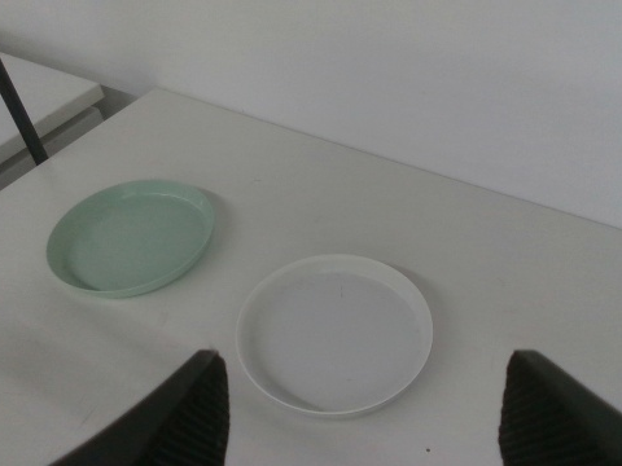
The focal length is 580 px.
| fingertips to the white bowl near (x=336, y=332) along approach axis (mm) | 395 |
